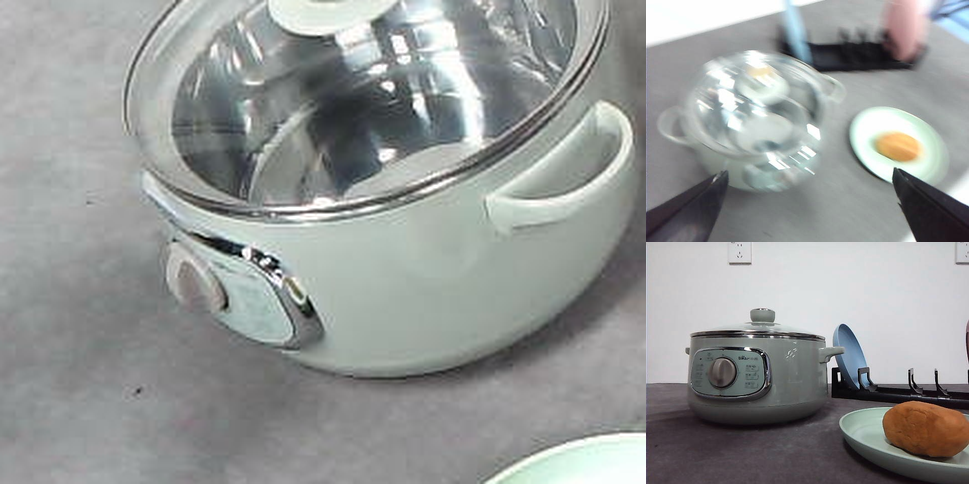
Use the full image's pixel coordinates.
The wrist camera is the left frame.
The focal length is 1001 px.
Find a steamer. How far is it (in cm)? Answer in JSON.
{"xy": [395, 158], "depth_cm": 59.3}
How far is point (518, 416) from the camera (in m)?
0.494
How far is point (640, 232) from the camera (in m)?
0.549
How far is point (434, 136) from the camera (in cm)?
59.3
